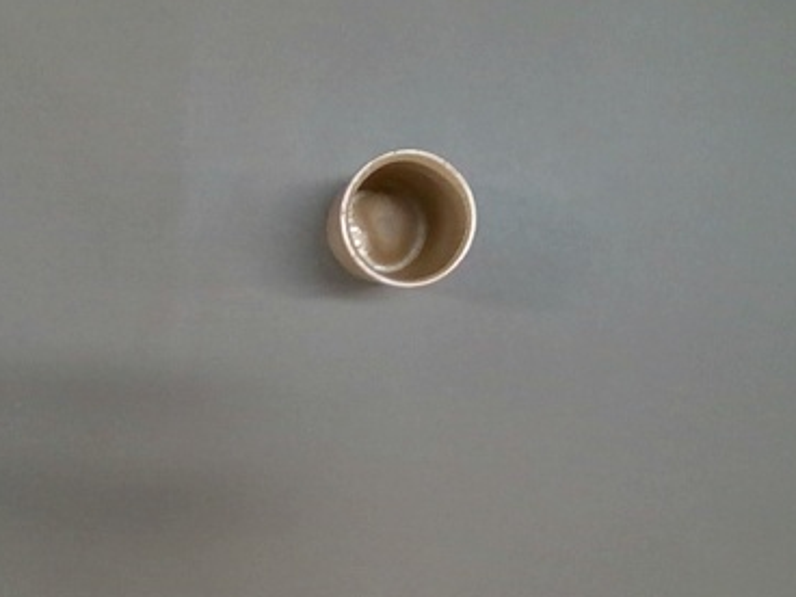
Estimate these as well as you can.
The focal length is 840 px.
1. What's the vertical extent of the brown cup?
About 9.3 centimetres.
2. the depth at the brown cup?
About 60.6 centimetres.
